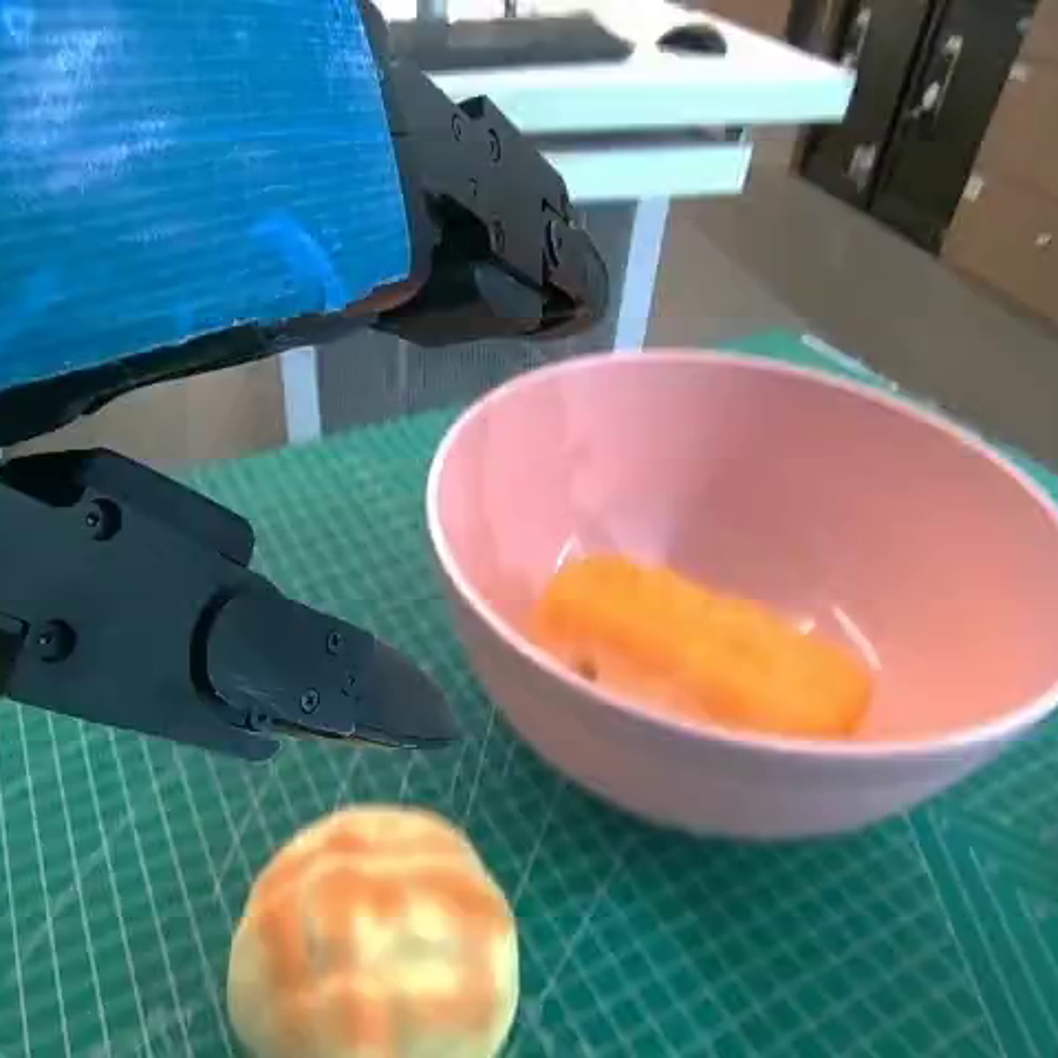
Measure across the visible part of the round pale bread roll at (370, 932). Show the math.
Actual size: about 6.8 cm
Endpoints: (236, 932), (514, 932)
Apparent size = 514 - 236 = 278 px
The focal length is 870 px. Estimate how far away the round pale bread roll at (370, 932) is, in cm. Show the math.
Depth = focal length * actual size / apparent size = 870 * 6.8 / 278 = 21.3 cm
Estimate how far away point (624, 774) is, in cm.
22.7
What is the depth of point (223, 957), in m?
0.247
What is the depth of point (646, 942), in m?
0.255
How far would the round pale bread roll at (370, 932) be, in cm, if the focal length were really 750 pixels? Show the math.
Depth = focal length * actual size / apparent size = 750 * 6.8 / 278 = 18.3 cm
